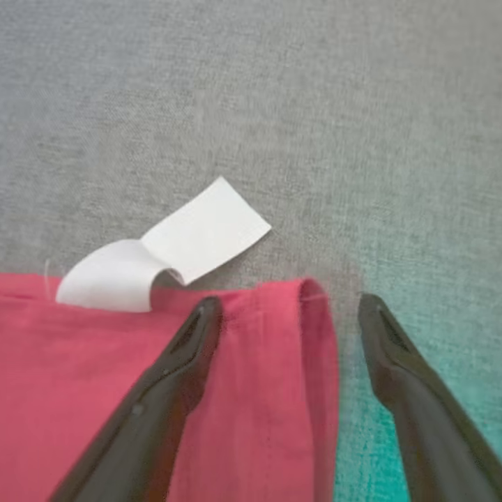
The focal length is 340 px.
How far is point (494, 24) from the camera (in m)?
0.157
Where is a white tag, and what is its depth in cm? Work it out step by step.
Position in the image: (210, 231)
Edge pixels: (81, 306), (246, 202)
Size in pixels = √((246 − 81)² + (306 − 202)²) = 195 px
True size ≈ 5.7 cm
Depth = focal length × true size / size in pixels = 340 × 5.7 / 195 = 9.9 cm
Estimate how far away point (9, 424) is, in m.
0.086
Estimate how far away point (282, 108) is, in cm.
12.8
